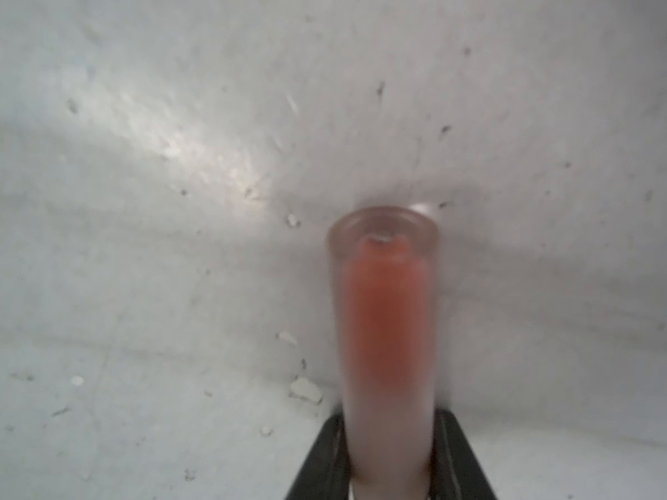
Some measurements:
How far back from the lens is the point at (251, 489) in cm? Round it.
11 centimeters
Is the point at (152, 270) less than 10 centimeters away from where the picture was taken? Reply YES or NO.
YES
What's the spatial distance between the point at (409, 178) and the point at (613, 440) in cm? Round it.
9 centimeters
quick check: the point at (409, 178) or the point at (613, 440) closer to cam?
the point at (409, 178)
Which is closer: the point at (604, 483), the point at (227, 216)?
the point at (227, 216)
